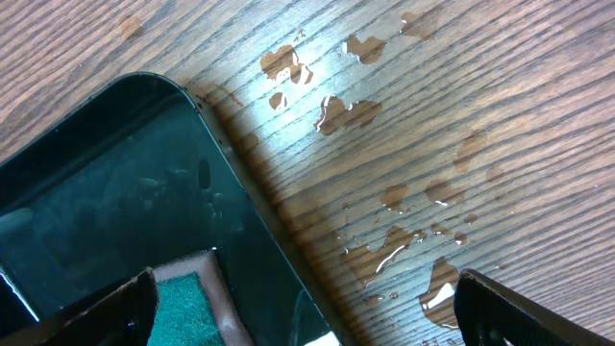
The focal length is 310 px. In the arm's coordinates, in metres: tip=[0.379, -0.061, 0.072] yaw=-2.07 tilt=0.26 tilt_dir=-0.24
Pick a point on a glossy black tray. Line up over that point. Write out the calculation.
Glossy black tray: pixel (127, 192)
Where the gripper would land: (314, 210)
Offset right in the picture ≈ -0.109 m
Offset up in the picture ≈ 0.007 m
Picture right, in the arm's axes = (cos(yaw), sin(yaw)) = (cos(-2.07), sin(-2.07)) = (-0.479, -0.878)
Picture up, in the arm's axes = (-sin(yaw), cos(yaw)) = (0.878, -0.479)
Move = offset right × picture right + offset up × picture up = -0.109 × (-0.479, -0.878) + 0.007 × (0.878, -0.479) = (0.058, 0.092) m
New position = tip + move = (0.379, -0.061) + (0.058, 0.092) = (0.437, 0.031) m
Length of the move = √(0.058² + 0.092²) = 0.109 m
Lined up already (within 0.02 m)? 0.109 ≥ 0.02, so no
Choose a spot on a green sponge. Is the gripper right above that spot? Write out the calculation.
Green sponge: pixel (184, 322)
Where the gripper would land: (314, 210)
Offset right in the picture ≈ -0.065 m
Offset up in the picture ≈ -0.052 m
Picture right, in the arm's axes = (cos(yaw), sin(yaw)) = (cos(-2.07), sin(-2.07)) = (-0.479, -0.878)
Picture up, in the arm's axes = (-sin(yaw), cos(yaw)) = (0.878, -0.479)
Move = offset right × picture right + offset up × picture up = -0.065 × (-0.479, -0.878) + (-0.052) × (0.878, -0.479) = (-0.015, 0.082) m
New position = tip + move = (0.379, -0.061) + (-0.015, 0.082) = (0.364, 0.021) m
Length of the move = √((-0.015)² + 0.082²) = 0.083 m
Lined up (within 0.02 m)? 0.083 ≥ 0.02, so no
